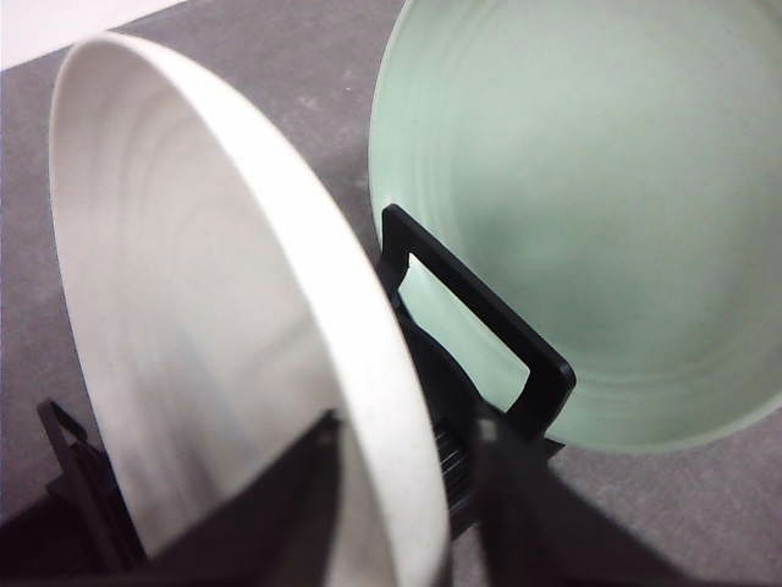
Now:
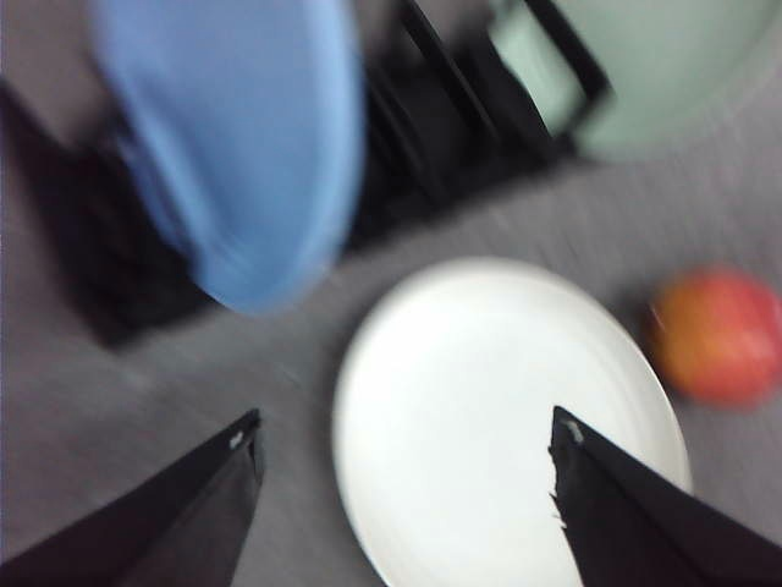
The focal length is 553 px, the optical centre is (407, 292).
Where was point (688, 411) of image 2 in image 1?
out of view
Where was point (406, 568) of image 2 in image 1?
out of view
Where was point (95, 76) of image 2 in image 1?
out of view
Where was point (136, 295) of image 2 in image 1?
out of view
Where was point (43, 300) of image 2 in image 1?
out of view
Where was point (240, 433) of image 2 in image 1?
on the gripper
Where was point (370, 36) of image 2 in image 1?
hidden
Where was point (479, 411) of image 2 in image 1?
out of view
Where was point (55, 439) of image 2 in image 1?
out of view
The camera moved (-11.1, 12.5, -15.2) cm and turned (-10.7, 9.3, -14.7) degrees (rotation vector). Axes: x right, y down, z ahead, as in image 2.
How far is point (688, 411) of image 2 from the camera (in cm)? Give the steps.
Same point in image 1: out of view, so can't triangulate
Depth by eye ≈ 37.1 cm
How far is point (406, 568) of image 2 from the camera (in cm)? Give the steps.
Same point in image 1: out of view, so can't triangulate
Depth by eye ≈ 28.3 cm
